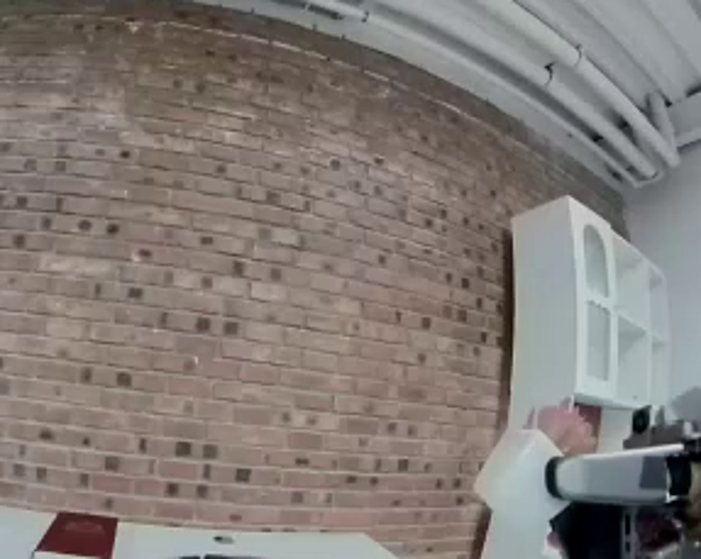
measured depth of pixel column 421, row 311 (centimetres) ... 135.3
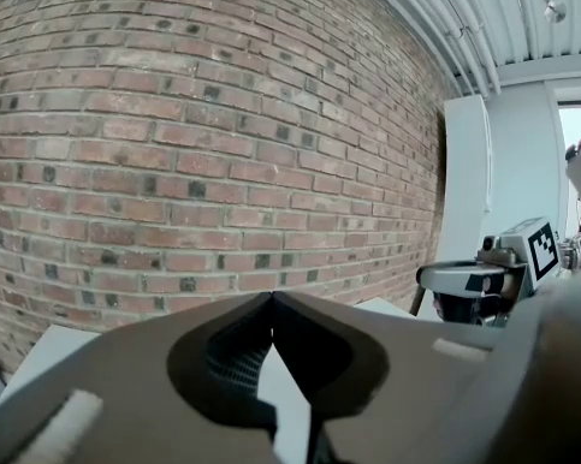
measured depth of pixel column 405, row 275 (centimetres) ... 98.9
